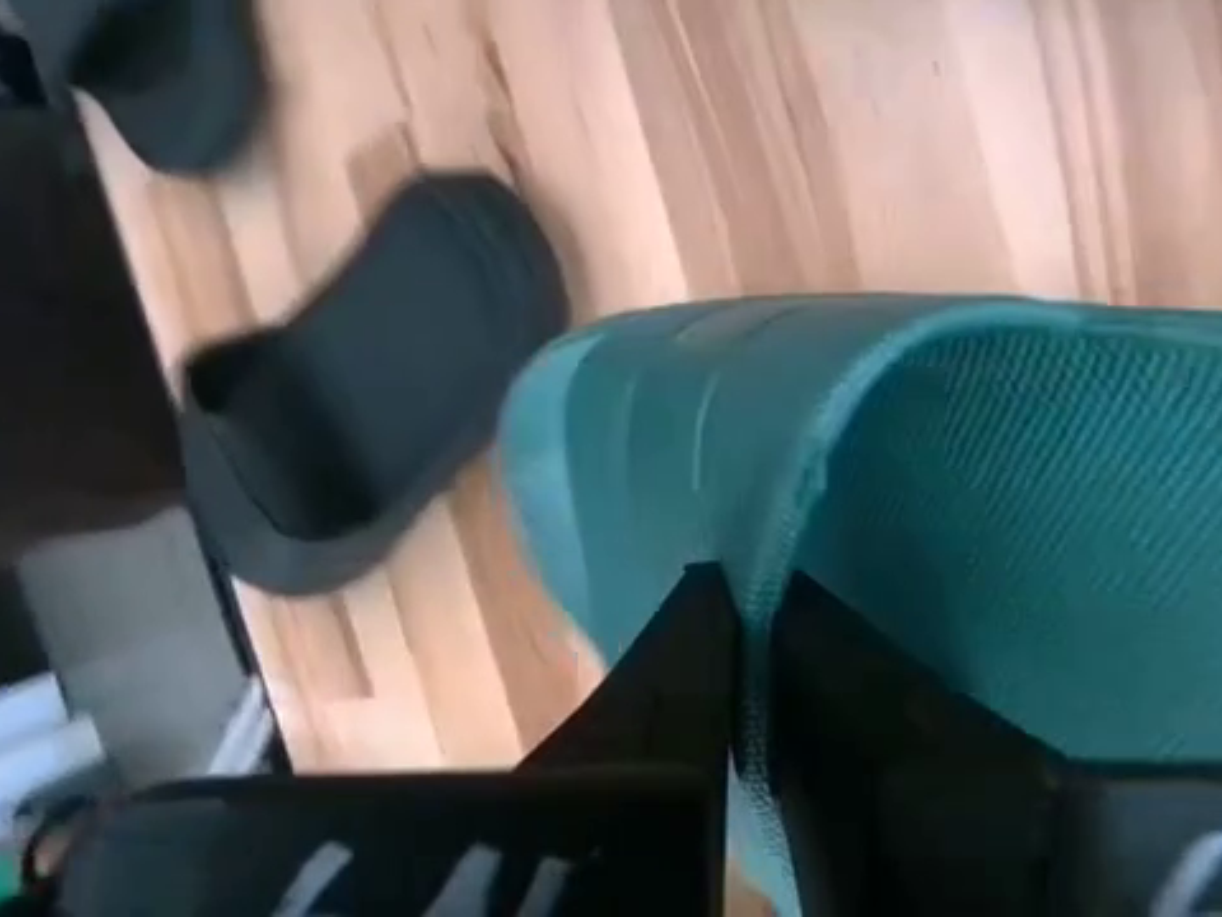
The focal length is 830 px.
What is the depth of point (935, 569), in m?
0.136
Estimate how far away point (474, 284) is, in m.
0.258
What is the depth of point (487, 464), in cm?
30.9
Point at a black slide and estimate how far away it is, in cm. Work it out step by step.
Location: (339, 403)
Edge pixels: (309, 305), (449, 477)
Apparent span = √((449 − 309)² + (477 − 305)²) = 222 px
Real span ≈ 8.0 cm
Depth = focal length × real span ÷ apparent span = 830 × 8.0 ÷ 222 = 29.9 cm
